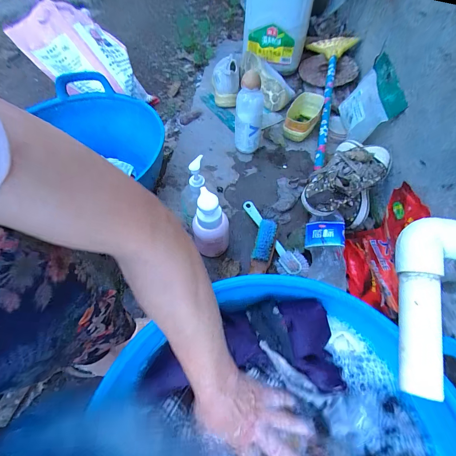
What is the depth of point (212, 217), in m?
0.47
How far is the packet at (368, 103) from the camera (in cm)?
68.1
